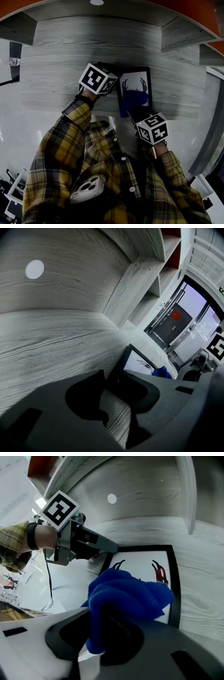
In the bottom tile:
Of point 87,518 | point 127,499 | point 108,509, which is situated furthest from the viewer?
point 87,518

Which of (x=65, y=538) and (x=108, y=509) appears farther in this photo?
(x=108, y=509)

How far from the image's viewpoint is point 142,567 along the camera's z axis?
15.8 cm

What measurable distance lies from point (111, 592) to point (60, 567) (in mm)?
306

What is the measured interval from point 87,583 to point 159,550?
0.191 meters

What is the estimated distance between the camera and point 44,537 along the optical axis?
0.400ft

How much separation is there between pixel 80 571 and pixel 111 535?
0.183 meters

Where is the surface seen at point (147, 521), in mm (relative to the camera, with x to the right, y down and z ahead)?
(147, -180, 272)

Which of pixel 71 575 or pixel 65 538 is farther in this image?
pixel 71 575

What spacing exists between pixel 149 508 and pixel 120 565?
0.980 ft

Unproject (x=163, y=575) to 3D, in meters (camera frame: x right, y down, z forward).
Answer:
(0.094, 0.013, 0.133)

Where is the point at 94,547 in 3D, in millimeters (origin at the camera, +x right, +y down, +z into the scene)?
(-39, -46, 163)

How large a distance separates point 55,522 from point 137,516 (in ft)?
1.155

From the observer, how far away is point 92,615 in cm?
8.8

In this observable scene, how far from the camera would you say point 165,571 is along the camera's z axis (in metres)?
0.134

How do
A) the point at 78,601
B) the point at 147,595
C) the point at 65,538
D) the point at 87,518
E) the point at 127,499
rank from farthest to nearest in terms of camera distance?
the point at 87,518 → the point at 127,499 → the point at 78,601 → the point at 65,538 → the point at 147,595

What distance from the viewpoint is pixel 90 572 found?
0.209 m

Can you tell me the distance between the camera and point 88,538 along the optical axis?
154mm

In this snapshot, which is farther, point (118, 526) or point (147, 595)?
point (118, 526)

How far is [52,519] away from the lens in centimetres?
10.2

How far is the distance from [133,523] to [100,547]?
8.86 inches

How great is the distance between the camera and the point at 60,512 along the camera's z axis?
0.102 meters

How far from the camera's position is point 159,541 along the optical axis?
0.192 metres
